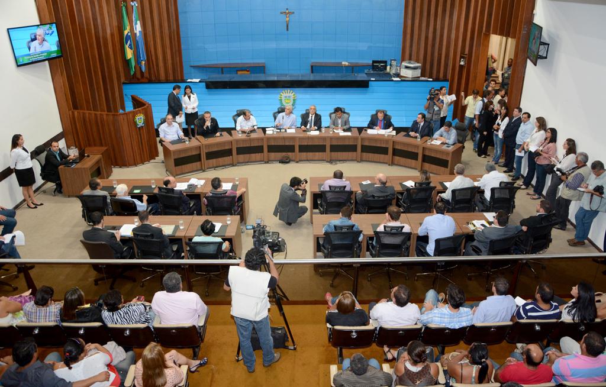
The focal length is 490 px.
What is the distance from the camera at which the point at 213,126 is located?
38.9ft

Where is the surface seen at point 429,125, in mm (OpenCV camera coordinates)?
(3019, -1633, 11609)

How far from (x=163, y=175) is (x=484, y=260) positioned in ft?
26.2

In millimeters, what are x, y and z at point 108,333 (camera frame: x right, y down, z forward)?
(-1932, 1391, 4828)

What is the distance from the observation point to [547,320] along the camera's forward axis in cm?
485

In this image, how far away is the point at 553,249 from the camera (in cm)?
833

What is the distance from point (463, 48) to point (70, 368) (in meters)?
12.9

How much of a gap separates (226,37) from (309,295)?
1222 centimetres

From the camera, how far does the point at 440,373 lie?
4395 mm

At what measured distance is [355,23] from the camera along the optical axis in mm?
15812

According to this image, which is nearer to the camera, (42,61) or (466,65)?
(42,61)

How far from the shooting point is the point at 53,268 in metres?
5.88

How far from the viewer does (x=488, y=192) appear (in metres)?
8.60

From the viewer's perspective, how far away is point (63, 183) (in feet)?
33.7

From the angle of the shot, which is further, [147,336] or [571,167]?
[571,167]

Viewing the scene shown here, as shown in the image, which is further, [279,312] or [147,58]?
[147,58]

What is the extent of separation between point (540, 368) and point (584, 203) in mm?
4862

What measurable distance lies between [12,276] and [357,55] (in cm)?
1290

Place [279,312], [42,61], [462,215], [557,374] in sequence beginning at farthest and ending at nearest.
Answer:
[42,61], [462,215], [279,312], [557,374]

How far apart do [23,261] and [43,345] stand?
46.1 inches

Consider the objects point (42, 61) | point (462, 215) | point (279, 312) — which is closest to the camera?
point (279, 312)

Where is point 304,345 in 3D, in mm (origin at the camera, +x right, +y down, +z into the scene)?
(16, 1680, 5355)

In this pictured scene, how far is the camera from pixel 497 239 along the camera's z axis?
21.7ft
